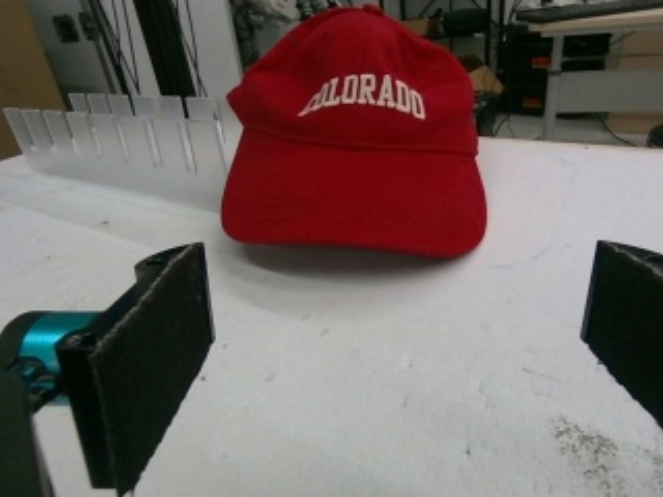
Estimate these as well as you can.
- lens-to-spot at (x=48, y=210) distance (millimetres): 376
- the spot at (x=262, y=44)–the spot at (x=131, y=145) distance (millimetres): 2955
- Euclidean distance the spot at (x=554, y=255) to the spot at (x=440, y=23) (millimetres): 3150
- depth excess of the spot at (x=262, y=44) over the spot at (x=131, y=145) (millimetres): 2647
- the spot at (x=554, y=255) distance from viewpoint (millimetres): 241
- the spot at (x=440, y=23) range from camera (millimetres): 2948
